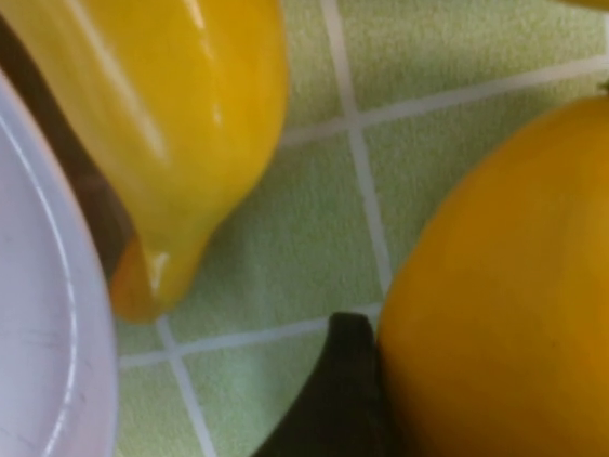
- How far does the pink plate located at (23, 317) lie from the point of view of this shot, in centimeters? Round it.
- 13 centimeters
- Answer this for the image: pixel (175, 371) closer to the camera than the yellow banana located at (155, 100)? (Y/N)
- N
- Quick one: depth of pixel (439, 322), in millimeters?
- 84 millimeters
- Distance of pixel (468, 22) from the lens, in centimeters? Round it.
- 11 centimeters
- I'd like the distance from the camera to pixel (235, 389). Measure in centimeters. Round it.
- 14 centimeters
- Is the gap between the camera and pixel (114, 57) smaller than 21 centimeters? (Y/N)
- Y
